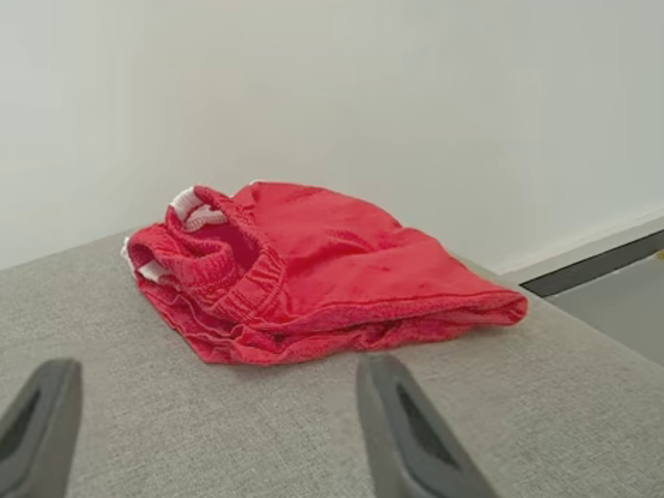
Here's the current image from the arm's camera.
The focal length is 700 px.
**I'd like the distance from the camera to the point at (222, 360). Give it in millimeters.**
323 mm.

**Tell which is farther away: the point at (279, 76) or the point at (227, 399).**
The point at (279, 76).

**How far away from the viewer does the point at (485, 336) sit in millimeters?**
344 mm.

**Compare the point at (34, 439) with the point at (635, 402): which one is closer to the camera?**
The point at (34, 439).

**Please report the distance between the lens and the point at (625, 375). Give it in millimeters.**
318 mm.

